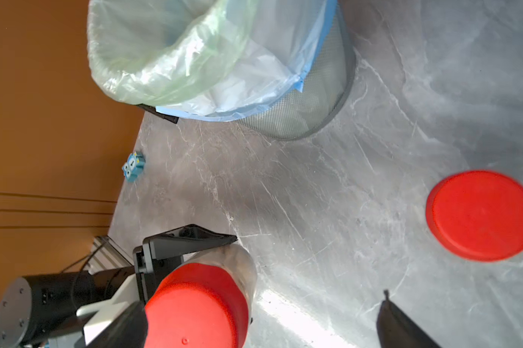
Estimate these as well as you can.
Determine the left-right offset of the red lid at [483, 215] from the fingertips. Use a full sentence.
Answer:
With respect to the gripper tips, the lateral displacement of the red lid at [483, 215] is 7 inches right.
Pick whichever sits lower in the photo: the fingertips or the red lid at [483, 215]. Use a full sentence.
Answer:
The fingertips are lower in the photo.
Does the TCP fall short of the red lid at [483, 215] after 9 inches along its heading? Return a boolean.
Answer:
False
